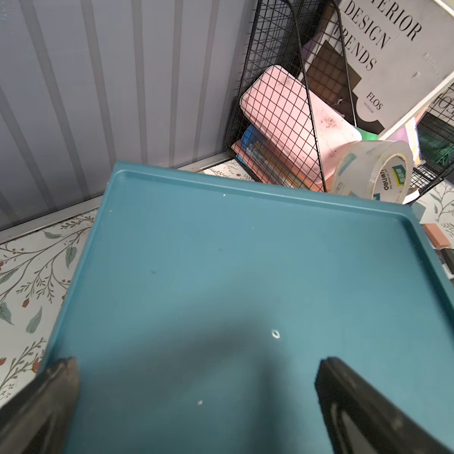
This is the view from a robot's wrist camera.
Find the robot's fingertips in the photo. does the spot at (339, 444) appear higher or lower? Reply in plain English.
In the photo, the spot at (339, 444) appears lower than the robot's fingertips.
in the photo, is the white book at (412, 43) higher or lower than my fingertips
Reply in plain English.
The white book at (412, 43) is higher in the photo.
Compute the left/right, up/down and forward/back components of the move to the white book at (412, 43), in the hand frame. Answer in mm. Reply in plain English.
It's 254 mm right, 133 mm up and 289 mm forward.
